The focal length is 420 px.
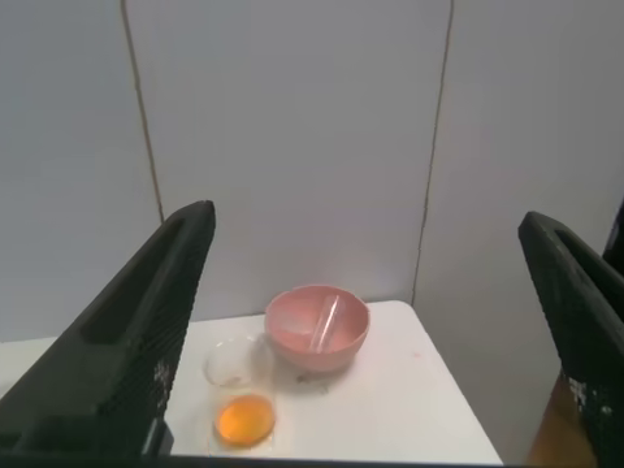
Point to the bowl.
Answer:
[295,341]

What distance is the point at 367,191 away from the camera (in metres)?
0.632

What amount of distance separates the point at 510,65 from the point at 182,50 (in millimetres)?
434

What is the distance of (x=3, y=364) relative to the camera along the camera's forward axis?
61.2 cm

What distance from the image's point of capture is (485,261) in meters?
0.734

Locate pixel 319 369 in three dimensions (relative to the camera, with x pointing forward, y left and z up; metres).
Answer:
(0.548, -0.010, -0.177)

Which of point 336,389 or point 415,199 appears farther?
point 415,199

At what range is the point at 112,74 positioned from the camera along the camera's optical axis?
1.661ft

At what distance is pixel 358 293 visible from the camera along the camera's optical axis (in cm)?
72.0

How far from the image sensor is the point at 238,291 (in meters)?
0.679

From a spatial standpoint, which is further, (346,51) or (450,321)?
(450,321)

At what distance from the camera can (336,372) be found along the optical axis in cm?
59.0

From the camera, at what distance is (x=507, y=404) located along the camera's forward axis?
94.4cm

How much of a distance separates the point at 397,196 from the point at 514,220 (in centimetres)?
22.3

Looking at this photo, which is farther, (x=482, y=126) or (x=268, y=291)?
(x=268, y=291)

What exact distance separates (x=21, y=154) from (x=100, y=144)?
93mm

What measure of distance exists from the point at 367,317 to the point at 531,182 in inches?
13.96

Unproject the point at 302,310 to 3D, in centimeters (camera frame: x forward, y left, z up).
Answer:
(64.3, 1.4, -11.6)
